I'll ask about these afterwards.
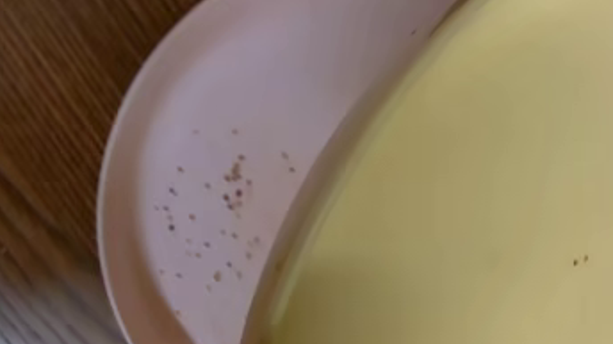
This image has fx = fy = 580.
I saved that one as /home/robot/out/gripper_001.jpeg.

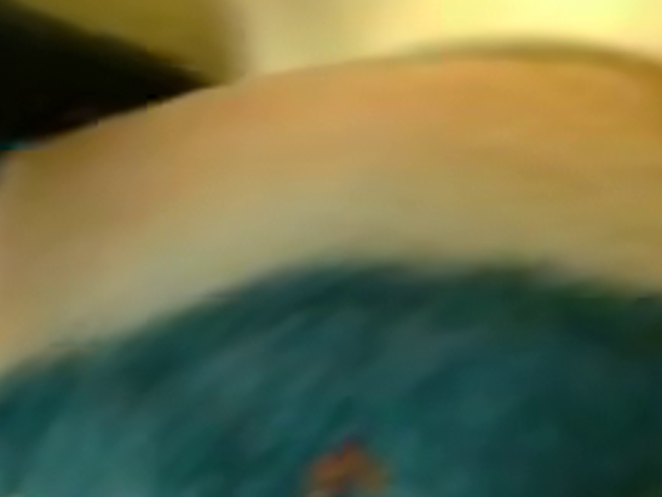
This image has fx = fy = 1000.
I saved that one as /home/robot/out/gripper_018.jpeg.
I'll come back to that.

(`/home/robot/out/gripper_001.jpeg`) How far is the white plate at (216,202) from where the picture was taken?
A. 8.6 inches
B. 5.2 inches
A
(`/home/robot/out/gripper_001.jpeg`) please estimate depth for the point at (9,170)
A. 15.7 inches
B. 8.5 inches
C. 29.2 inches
B
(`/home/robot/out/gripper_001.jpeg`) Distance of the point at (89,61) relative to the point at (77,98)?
0.6 inches.
